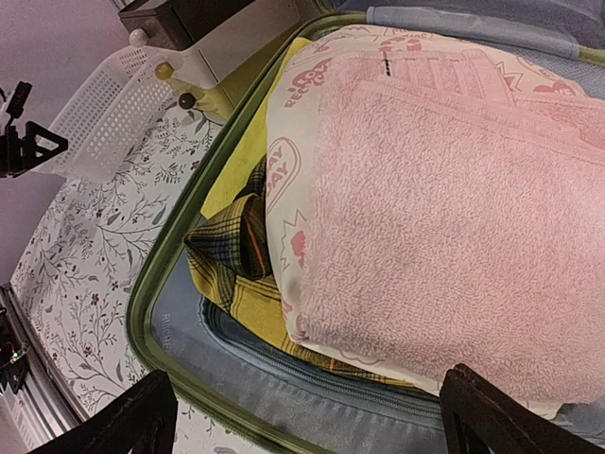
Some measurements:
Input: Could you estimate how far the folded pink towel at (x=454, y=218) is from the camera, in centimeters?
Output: 12.9
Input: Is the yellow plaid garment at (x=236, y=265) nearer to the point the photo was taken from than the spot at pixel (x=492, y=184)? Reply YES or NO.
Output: NO
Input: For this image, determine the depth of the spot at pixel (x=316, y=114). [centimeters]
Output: 18.1
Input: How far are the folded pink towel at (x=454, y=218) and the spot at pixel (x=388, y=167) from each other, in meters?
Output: 0.036
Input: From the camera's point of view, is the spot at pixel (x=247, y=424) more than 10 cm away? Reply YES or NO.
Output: YES
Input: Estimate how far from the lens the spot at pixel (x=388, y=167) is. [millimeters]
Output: 139
